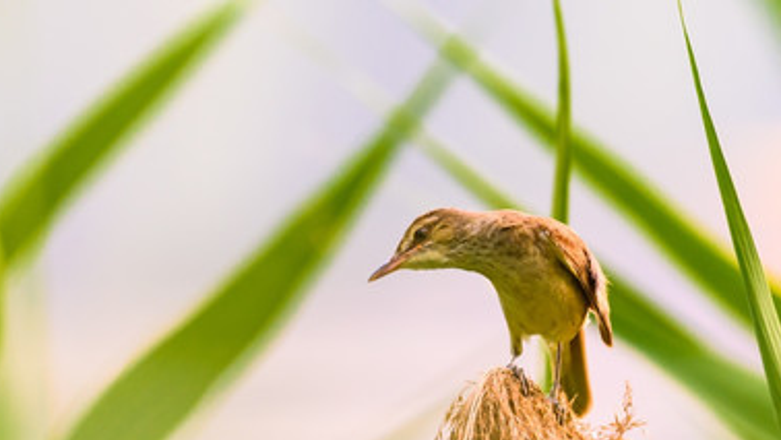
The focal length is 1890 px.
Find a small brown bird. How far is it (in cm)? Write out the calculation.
Position in the image: (521, 279)
Edge pixels: (426, 213), (612, 343)
Size in pixels = sqrt((612 - 426)**2 + (343 - 213)**2) = 227 px
Physical size ~ 11.6 cm
Distance = focal length * physical size / size in pixels = 1890 * 11.6 / 227 = 96.6 cm
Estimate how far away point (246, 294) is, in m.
0.908
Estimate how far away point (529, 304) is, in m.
0.963
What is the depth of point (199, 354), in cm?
88.0
